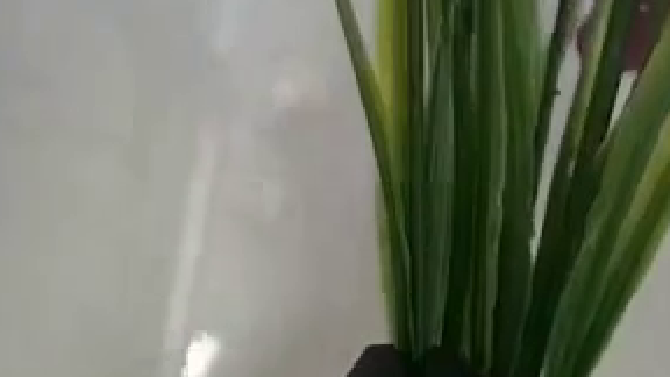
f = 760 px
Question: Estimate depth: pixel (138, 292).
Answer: About 23.7 centimeters.

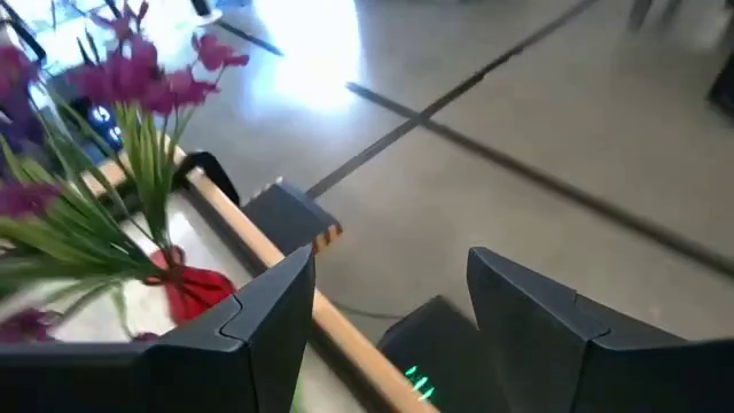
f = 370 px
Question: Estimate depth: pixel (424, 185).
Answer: About 167.3 centimeters.

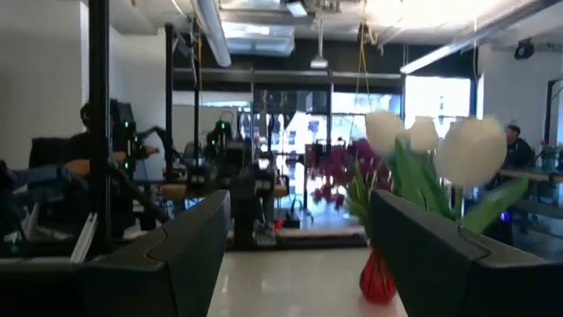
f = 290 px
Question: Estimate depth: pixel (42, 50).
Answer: About 366.9 centimeters.

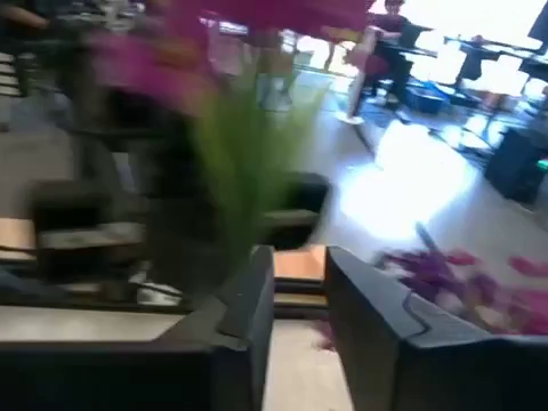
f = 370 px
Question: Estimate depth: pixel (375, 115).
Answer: About 413.3 centimeters.

